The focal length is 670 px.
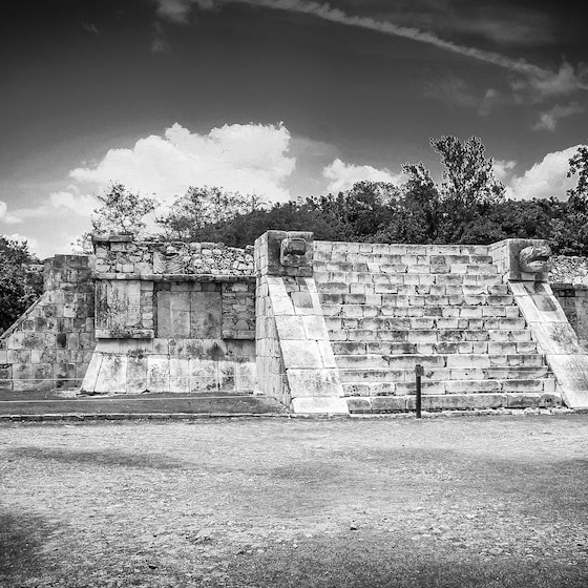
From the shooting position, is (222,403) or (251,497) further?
(222,403)

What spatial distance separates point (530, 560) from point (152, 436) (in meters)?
4.93

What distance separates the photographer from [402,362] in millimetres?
10628

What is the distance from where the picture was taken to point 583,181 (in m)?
29.2

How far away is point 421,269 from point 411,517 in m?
9.40

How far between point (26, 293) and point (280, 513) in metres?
14.5

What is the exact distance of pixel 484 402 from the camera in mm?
9977

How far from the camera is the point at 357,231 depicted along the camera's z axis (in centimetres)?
4294

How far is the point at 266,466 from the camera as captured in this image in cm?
596

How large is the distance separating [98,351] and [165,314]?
138cm

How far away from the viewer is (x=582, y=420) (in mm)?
9028

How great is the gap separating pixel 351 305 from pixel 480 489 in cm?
691

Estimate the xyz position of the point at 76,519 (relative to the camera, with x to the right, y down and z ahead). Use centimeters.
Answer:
(-139, 144, 431)

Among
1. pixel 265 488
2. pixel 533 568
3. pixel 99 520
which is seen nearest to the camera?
pixel 533 568

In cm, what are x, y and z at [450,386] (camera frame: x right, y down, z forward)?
(239, 142, 1022)

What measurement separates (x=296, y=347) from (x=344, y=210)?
3534 cm

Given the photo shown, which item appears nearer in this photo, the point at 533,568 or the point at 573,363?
the point at 533,568

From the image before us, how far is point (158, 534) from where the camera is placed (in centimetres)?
398

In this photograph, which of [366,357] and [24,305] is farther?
[24,305]

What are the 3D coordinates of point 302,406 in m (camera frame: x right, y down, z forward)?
(0.12, 1.57, 9.38)

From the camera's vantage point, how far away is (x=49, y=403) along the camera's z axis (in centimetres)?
1018

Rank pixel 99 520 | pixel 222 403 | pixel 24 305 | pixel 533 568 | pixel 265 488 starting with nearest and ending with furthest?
pixel 533 568
pixel 99 520
pixel 265 488
pixel 222 403
pixel 24 305

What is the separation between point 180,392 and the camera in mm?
12235
